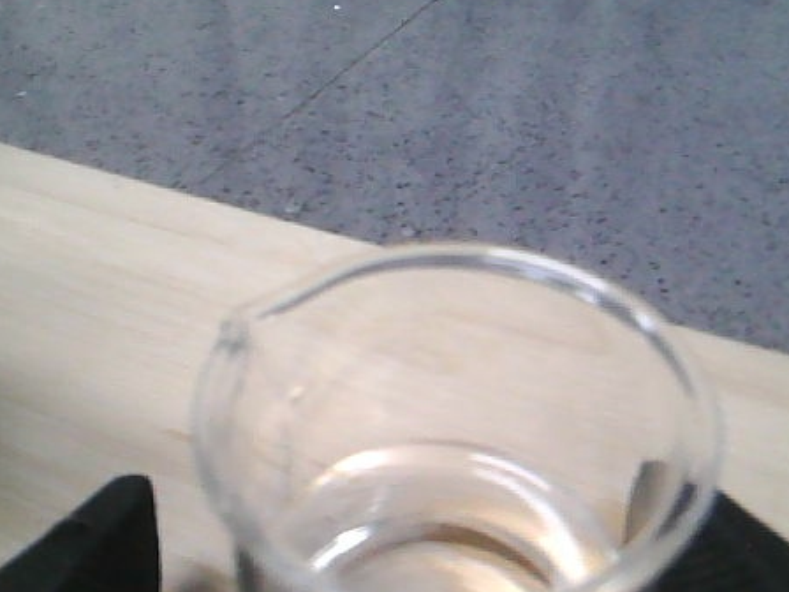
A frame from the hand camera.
L/R of the spout lip at pixel (640, 562) w.r.t. gripper:
right
